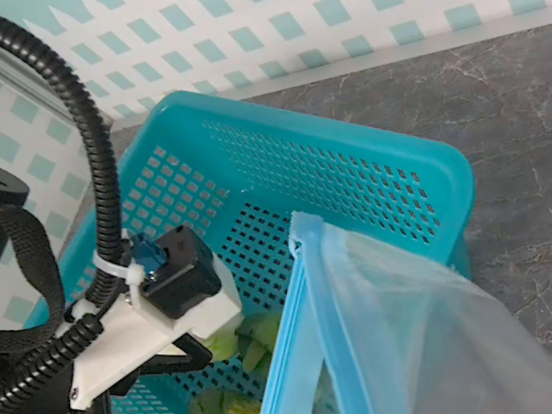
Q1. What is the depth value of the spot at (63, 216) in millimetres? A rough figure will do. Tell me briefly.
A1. It's about 863 mm away.

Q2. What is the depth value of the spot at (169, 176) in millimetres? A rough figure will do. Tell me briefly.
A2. It's about 526 mm away.

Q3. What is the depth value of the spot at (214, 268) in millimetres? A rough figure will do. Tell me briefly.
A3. It's about 283 mm away.

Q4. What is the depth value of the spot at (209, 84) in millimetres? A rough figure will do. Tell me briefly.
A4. It's about 725 mm away.

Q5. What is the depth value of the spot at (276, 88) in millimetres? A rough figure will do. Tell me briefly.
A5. It's about 648 mm away.

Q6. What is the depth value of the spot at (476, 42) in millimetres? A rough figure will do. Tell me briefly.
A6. It's about 451 mm away.

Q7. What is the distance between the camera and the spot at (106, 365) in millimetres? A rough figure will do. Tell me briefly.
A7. 275 mm or so.

